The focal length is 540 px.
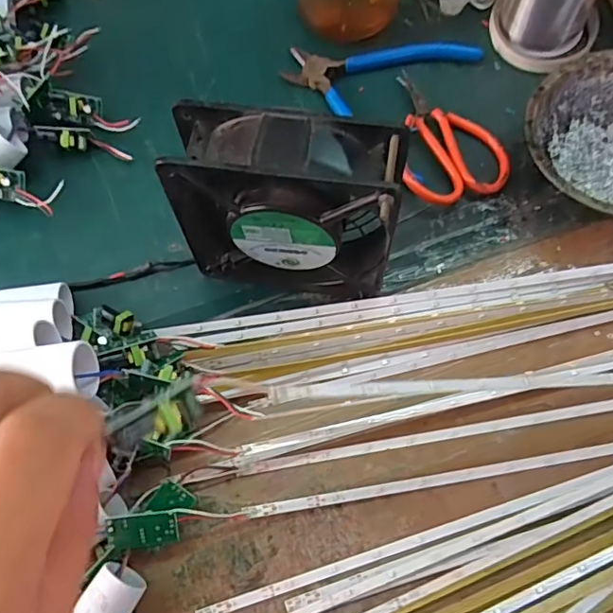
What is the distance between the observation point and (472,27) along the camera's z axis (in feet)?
1.50

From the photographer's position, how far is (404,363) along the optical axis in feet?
1.10

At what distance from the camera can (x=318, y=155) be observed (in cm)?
26.3

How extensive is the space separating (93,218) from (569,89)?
346 mm

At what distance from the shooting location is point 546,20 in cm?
43.0

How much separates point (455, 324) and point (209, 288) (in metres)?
0.16

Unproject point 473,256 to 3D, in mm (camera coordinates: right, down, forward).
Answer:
(112, -32, 372)

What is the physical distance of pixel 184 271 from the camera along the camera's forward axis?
37.1 cm

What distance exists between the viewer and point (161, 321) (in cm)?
35.9

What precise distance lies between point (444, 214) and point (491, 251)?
0.136ft

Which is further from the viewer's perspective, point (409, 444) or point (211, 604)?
point (409, 444)

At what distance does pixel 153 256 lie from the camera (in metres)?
0.38

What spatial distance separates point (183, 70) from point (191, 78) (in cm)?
1.1

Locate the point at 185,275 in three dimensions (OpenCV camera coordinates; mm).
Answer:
(-83, -20, 371)

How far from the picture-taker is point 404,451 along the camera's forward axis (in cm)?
31.6

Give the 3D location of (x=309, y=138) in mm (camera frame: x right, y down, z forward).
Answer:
(1, -79, 262)

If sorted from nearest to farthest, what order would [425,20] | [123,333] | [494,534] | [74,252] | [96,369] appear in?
[96,369] < [494,534] < [123,333] < [74,252] < [425,20]

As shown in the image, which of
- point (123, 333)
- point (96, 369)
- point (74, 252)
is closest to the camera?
point (96, 369)

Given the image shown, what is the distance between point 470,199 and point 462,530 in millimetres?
222

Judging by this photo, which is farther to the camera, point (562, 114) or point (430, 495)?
point (562, 114)

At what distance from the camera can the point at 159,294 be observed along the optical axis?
366mm

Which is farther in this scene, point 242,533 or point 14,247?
point 14,247

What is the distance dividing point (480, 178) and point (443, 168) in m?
0.03
